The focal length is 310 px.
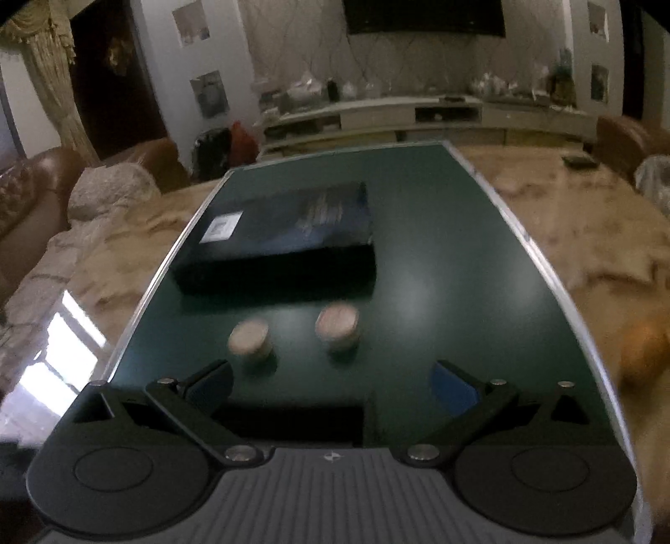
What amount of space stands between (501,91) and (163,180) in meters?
2.010

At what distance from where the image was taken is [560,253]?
0.350 metres

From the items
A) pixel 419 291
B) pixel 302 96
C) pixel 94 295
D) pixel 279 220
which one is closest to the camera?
pixel 419 291

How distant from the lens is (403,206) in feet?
1.521

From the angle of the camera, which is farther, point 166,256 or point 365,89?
point 365,89

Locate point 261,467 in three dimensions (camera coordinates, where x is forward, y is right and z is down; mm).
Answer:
(52, -14, 34)

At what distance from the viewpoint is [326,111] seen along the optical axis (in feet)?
5.376

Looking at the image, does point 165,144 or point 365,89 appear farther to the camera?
point 365,89

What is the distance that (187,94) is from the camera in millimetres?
1717

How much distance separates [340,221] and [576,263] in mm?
331

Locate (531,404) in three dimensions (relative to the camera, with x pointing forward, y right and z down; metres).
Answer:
(0.071, 0.056, 0.033)

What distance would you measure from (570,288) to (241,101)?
2117 millimetres

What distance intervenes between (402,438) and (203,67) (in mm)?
2312

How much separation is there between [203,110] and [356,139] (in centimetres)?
109.9

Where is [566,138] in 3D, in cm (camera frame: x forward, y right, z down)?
(151.2, 161.5, -103.4)

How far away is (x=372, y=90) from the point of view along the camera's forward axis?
1.725m

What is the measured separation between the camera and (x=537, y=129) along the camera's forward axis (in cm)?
152.7

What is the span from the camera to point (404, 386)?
0.835 ft

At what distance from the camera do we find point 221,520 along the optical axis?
0.119ft

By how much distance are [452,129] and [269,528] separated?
203.7cm

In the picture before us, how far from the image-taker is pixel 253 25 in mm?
1439

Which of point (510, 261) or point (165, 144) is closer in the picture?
point (510, 261)

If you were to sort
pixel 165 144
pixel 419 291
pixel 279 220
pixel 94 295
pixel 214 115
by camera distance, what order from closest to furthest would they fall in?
pixel 419 291 → pixel 279 220 → pixel 94 295 → pixel 165 144 → pixel 214 115
